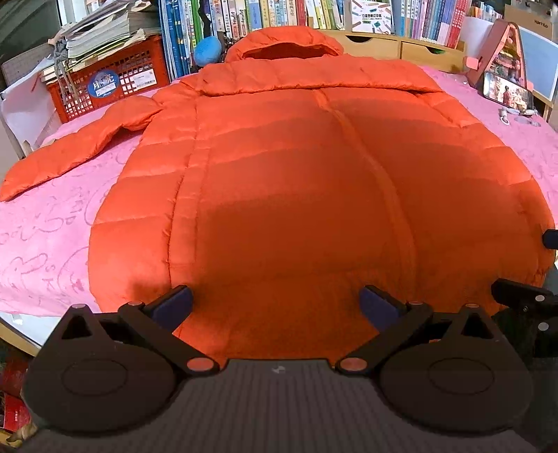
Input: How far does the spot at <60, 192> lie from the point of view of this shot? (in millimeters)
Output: about 248 mm
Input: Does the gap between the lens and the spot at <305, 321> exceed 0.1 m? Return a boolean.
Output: true
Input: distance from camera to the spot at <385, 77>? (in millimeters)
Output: about 309 mm
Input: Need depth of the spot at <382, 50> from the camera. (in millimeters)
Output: about 519 mm
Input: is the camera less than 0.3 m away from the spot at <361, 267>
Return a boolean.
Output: true
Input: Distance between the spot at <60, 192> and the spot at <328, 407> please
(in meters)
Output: about 0.366 m
